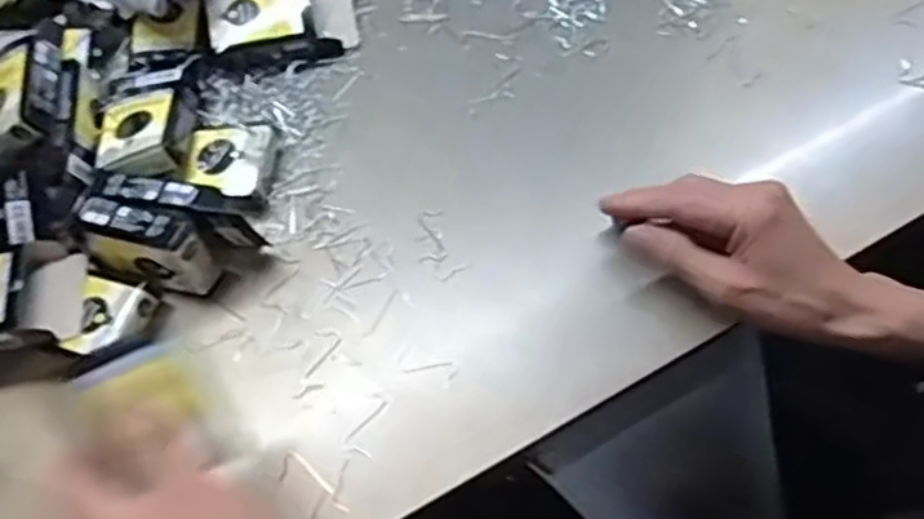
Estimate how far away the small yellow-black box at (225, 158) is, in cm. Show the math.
Opposite edges: (185, 162), (275, 162)
Actual size: about 5.7 cm
Size in pixels = 275 - 185 = 90 px
Focal length: about 850 px
Depth = focal length * actual size / size in pixels = 850 * 5.7 / 90 = 53.8 cm
